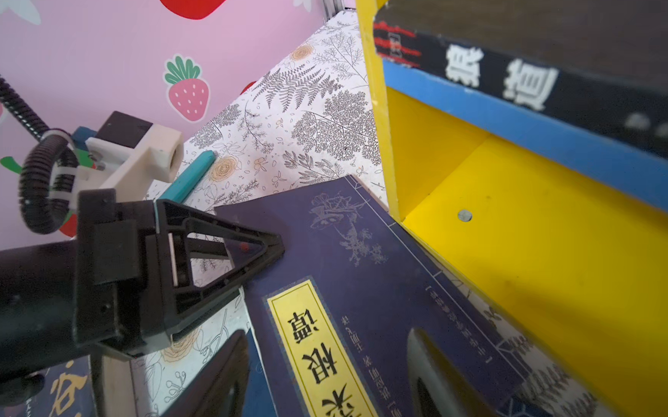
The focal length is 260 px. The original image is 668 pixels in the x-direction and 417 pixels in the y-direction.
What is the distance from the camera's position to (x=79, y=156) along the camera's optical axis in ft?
0.52

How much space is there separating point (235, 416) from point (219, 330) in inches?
6.07

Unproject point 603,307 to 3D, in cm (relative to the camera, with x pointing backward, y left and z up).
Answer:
(-15.2, -15.4, -5.3)

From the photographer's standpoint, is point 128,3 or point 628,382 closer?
point 628,382

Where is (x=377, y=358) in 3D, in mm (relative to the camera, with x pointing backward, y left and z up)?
(-149, -25, -80)

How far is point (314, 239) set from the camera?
0.701 ft

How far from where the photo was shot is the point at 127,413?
0.644 ft

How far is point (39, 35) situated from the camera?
281 millimetres

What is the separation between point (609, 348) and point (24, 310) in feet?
0.92

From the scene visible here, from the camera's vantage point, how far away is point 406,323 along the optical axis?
0.16 m

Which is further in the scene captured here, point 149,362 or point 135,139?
point 149,362

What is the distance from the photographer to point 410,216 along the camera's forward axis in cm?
21.2

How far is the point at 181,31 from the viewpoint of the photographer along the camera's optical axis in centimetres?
36.9

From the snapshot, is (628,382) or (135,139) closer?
(628,382)

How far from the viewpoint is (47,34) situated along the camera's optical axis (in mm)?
284

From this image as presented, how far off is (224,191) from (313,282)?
179 mm

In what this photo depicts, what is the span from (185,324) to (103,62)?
0.39 m

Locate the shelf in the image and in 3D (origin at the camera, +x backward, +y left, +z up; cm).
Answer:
(520, 233), at (-18.3, -13.1, -1.6)
